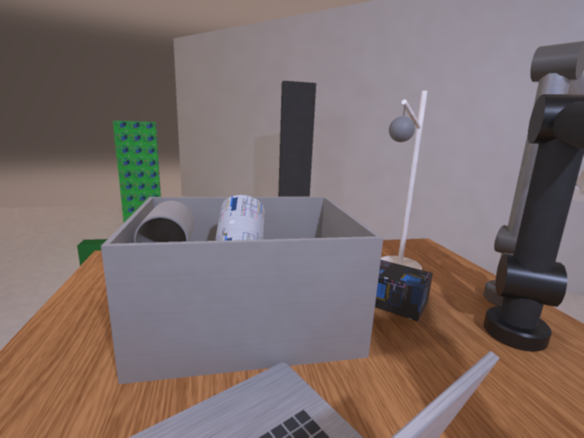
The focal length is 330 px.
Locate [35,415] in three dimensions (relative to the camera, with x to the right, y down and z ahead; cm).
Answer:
(-33.9, 26.0, 43.2)

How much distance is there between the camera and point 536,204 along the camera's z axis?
0.570 meters

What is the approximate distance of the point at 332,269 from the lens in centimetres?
50.6

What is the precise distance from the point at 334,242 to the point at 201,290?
20.8 cm

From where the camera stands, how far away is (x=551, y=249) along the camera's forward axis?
22.48 inches

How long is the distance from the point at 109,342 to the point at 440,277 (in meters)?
0.797

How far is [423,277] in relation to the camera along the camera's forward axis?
0.715 m

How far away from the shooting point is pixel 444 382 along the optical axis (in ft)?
1.708

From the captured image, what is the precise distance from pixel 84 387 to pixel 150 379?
3.60 inches

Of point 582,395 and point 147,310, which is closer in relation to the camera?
point 147,310

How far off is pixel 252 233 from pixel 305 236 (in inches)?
9.77

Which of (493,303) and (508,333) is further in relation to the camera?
(493,303)

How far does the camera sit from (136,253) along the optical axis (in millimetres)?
441

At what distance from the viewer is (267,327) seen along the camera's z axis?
51.2cm

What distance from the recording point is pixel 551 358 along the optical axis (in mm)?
588

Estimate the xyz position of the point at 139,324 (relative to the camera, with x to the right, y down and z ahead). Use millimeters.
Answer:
(-219, 151, 469)

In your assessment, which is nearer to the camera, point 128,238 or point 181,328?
point 181,328
